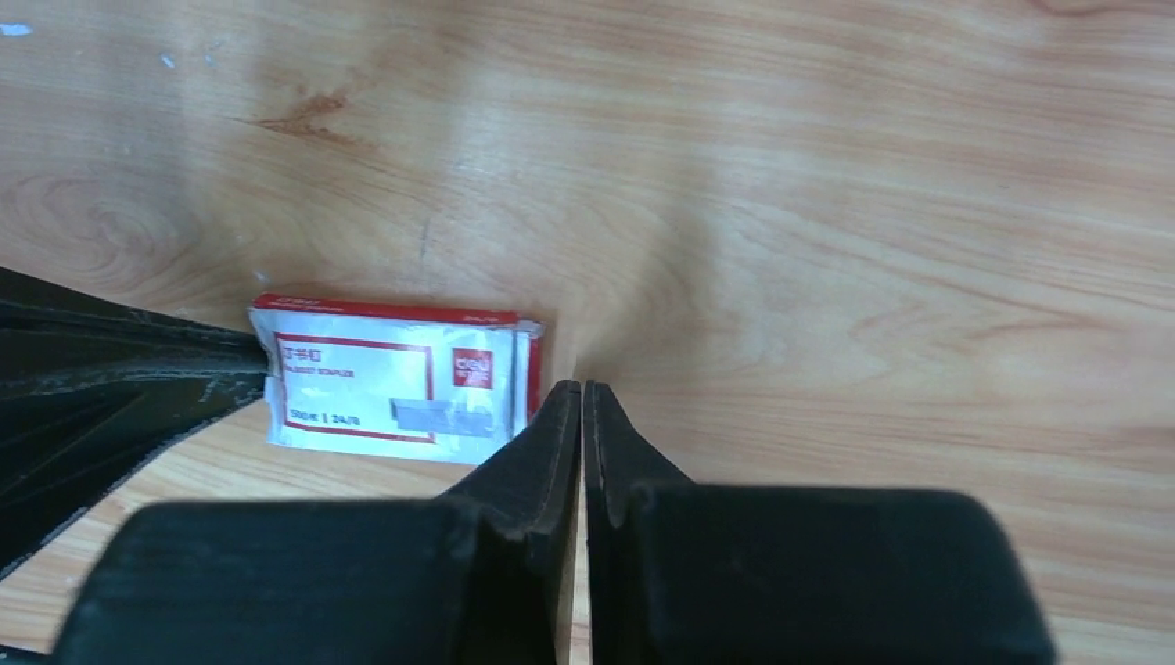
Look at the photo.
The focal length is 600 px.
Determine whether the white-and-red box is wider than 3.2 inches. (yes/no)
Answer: No.
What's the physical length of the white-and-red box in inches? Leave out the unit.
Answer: 2.7
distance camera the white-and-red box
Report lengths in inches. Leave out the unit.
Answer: 5.8
